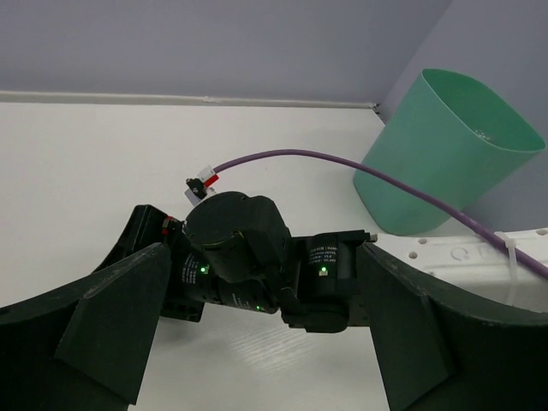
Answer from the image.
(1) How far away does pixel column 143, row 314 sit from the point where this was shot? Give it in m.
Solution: approx. 0.120 meters
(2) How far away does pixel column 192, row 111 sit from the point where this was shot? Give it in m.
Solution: approx. 0.690 meters
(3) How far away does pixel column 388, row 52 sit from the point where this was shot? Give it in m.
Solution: approx. 0.869 meters
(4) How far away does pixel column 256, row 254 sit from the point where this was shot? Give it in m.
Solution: approx. 0.260 meters
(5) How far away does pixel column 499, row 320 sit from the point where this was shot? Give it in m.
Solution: approx. 0.062 meters
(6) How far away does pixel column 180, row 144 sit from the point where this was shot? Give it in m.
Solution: approx. 0.620 meters
